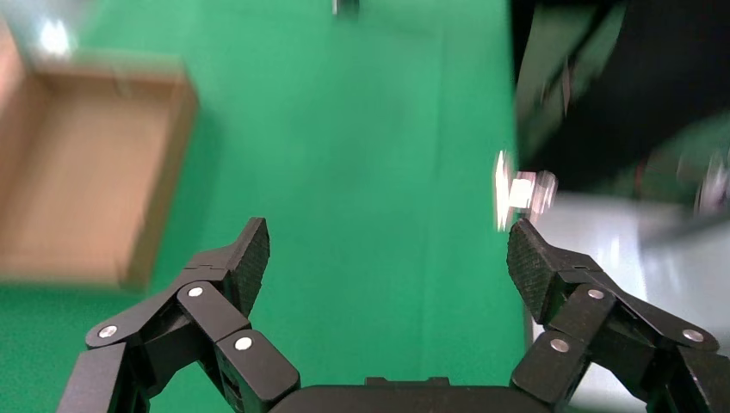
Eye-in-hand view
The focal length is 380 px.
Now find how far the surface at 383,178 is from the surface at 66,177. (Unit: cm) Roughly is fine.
36 centimeters
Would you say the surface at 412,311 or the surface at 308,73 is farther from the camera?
the surface at 308,73
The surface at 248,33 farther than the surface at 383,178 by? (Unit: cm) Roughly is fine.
7 centimeters
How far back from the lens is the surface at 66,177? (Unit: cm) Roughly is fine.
42 centimeters
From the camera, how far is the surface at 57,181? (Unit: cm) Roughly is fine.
41 centimeters
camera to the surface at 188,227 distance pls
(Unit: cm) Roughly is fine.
40 centimeters
